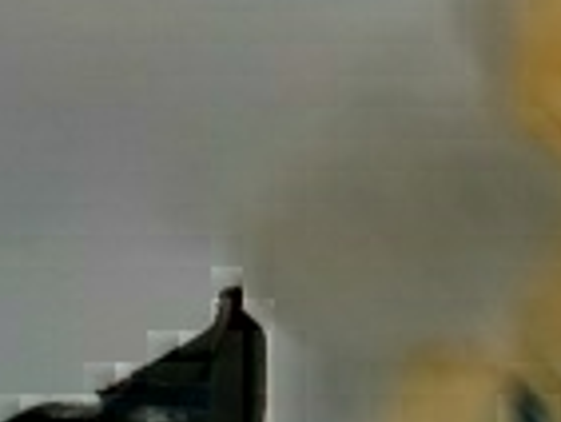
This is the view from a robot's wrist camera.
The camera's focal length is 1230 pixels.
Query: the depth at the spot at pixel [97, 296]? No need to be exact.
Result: About 23 cm.
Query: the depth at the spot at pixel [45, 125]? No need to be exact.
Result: About 23 cm.
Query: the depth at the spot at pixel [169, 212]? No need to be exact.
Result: About 23 cm.
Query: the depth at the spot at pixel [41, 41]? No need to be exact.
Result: About 23 cm.
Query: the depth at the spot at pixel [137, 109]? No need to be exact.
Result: About 23 cm.
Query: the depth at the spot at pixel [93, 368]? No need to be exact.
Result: About 23 cm.
